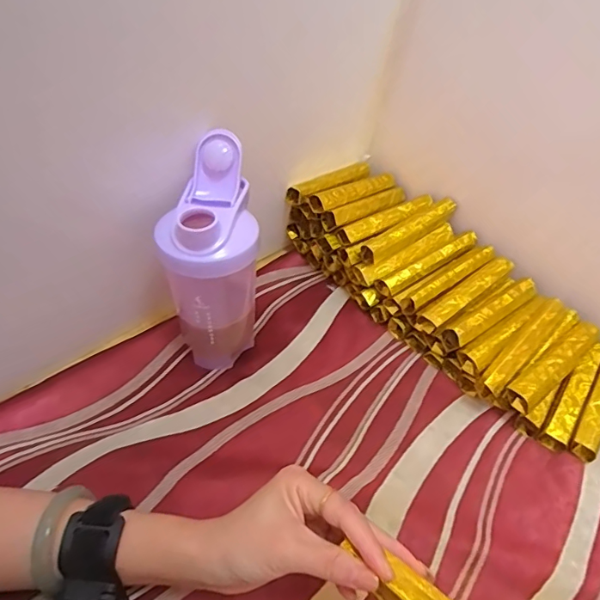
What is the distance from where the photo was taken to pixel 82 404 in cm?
44.6

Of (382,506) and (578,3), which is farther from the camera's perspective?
(578,3)

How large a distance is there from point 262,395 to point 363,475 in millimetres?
120

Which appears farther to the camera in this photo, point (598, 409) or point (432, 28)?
point (432, 28)

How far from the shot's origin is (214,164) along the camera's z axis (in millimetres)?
425

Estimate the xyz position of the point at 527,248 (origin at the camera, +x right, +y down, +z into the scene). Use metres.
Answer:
(0.305, -0.069, 0.647)

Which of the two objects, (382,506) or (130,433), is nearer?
(382,506)

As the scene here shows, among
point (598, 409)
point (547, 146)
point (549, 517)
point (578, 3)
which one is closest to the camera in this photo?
point (549, 517)

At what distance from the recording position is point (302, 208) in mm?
567

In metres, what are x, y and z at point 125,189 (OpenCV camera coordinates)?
(-0.154, -0.097, 0.426)

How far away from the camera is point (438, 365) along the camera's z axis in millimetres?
502

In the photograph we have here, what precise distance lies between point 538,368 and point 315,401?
21.1cm

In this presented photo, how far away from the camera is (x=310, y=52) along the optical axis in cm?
48.5

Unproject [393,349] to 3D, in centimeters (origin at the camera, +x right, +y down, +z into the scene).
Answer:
(10.0, 5.3, 51.9)

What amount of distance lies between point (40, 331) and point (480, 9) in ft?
1.85

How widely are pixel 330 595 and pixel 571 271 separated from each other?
516mm

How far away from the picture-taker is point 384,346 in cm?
52.1

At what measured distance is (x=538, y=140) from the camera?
0.59 m

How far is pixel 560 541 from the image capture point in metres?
0.38

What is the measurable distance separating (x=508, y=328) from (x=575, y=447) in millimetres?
122

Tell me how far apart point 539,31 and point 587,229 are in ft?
0.82

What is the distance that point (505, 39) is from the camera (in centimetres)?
53.0

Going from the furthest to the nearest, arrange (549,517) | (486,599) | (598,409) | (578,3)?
(578,3) > (598,409) > (549,517) > (486,599)
